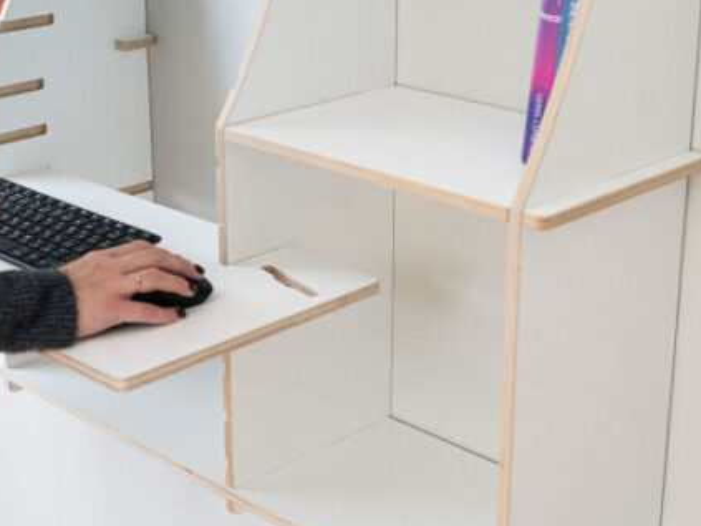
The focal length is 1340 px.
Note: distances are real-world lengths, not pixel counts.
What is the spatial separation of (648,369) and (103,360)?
1.70 feet

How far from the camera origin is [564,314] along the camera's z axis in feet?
3.91

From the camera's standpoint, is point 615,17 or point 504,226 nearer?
point 615,17

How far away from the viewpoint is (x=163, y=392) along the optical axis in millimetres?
1770

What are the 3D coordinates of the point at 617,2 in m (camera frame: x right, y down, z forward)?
(0.22, -0.22, 1.14)

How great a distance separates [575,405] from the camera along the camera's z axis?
1.24m

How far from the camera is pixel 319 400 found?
1.56 metres

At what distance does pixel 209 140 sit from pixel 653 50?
2.60 feet

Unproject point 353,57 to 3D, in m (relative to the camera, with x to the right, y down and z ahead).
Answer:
(0.00, -0.23, 1.48)

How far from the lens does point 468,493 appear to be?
4.86ft

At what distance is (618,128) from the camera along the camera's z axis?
1186 millimetres

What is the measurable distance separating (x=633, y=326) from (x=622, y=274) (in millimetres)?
61

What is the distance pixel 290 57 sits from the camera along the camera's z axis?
1.41 m

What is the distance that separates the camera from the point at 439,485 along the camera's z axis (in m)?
1.50

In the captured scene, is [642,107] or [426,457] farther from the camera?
[426,457]

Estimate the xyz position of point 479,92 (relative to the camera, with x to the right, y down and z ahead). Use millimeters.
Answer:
(139, -185, 1457)

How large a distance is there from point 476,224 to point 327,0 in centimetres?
29

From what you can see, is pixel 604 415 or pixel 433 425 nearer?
pixel 604 415

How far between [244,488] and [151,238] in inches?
11.8

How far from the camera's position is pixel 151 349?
124cm

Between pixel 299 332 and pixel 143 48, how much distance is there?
58 centimetres
